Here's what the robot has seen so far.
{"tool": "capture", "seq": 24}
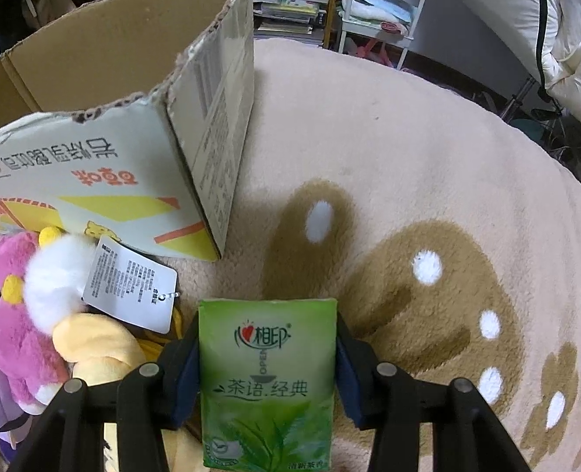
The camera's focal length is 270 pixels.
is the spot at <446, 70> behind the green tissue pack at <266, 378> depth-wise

yep

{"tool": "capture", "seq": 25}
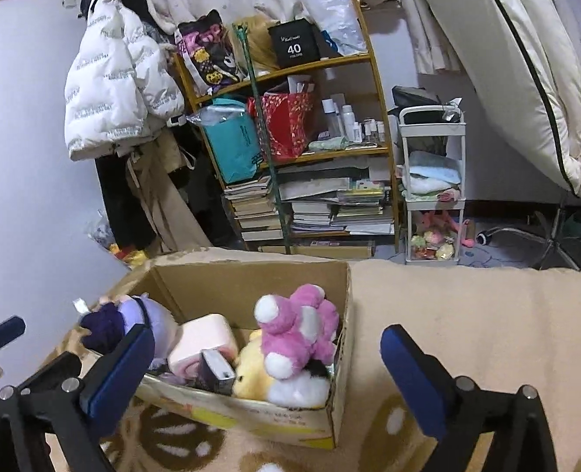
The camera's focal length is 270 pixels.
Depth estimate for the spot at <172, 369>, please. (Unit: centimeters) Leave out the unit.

24.1

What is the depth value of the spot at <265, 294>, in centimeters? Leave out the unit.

28.7

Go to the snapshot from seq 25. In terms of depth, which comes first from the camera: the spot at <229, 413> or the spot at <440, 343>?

spot at <229, 413>

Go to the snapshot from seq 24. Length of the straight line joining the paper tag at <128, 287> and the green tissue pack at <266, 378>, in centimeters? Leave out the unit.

8.4

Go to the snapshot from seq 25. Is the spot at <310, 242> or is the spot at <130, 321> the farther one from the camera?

spot at <310, 242>

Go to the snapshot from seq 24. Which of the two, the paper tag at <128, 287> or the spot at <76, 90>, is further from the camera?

spot at <76, 90>

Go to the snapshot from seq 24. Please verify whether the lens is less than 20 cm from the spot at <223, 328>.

yep

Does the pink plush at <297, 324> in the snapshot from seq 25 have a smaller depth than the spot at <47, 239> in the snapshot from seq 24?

nope

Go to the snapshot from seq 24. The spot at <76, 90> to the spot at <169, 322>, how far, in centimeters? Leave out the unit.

23.1

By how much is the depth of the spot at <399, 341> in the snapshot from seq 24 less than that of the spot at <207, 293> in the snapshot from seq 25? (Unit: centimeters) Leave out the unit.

16.9

